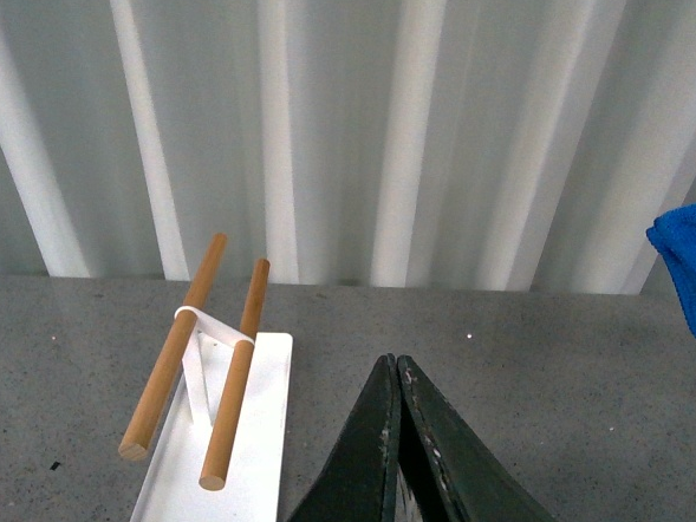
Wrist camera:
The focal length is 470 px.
[request] Can you see the white stand? (yes/no)
[reply] yes
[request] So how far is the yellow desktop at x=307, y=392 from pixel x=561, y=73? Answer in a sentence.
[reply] I can't tell, because I don't see any yellow desktop.
[request] Check if pixel x=501, y=500 is closer to camera than pixel x=275, y=210. (yes/no)
[reply] yes
